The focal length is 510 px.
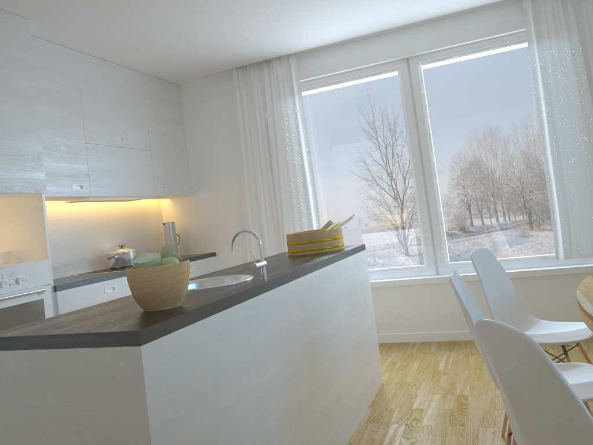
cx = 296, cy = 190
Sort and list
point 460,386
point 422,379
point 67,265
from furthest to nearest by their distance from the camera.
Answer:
point 67,265, point 422,379, point 460,386

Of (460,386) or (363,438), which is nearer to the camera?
(363,438)

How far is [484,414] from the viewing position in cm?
279

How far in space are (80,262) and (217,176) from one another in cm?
153

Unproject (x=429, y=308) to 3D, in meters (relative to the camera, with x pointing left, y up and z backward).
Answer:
(-1.14, -1.01, -4.38)

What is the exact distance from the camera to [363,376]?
10.1ft

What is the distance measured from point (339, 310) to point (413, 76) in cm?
250

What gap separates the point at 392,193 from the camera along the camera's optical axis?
4596 millimetres

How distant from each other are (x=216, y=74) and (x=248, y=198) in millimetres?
1301

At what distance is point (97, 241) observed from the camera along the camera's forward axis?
4482mm

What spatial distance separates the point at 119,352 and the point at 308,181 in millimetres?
3480

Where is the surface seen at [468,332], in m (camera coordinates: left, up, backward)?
(-1.43, -1.18, -4.26)

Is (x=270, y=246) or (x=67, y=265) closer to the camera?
(x=67, y=265)

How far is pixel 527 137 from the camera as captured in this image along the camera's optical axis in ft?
13.8

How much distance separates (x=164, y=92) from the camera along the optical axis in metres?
5.05

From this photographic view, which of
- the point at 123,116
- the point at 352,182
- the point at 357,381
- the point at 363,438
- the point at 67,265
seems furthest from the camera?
the point at 352,182

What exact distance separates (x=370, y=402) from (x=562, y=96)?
2699mm

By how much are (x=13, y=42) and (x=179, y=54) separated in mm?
1424

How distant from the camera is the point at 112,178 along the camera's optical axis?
4202 mm

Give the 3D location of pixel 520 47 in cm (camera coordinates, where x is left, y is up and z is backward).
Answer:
(-185, 117, -422)

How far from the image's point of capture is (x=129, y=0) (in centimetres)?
329

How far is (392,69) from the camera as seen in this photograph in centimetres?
459

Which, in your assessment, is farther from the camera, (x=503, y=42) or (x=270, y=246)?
(x=270, y=246)
